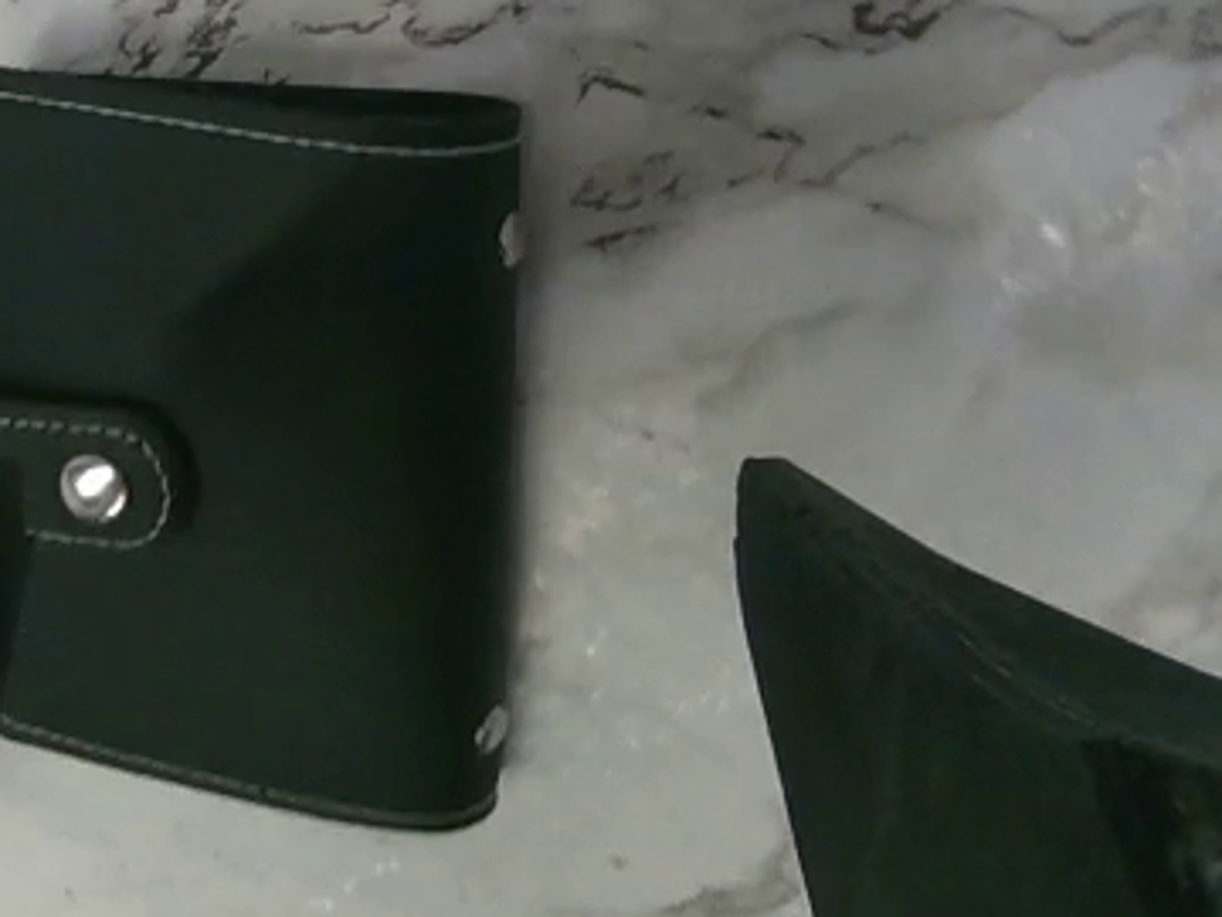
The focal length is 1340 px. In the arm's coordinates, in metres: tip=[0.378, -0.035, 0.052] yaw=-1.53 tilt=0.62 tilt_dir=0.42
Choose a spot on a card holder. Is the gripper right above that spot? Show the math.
Card holder: at (232, 460)
Going straight down, the gripper lands at: (419, 431)
Offset right in the picture ≈ -0.025 m
Offset up in the picture ≈ -0.006 m
Picture right, in the arm's axes = (cos(yaw), sin(yaw)) = (cos(-1.53), sin(-1.53)) = (0.041, -0.999)
Picture up, in the arm's axes = (-sin(yaw), cos(yaw)) = (0.999, 0.041)
Move = offset right × picture right + offset up × picture up = -0.025 × (0.041, -0.999) + (-0.006) × (0.999, 0.041) = (-0.007, 0.025) m
Target = tip + move = (0.378, -0.035) + (-0.007, 0.025) = (0.371, -0.010) m
Length of the move = √((-0.007)² + 0.025²) = 0.026 m
Lined up (within 0.02 m)? 0.026 ≥ 0.02, so no
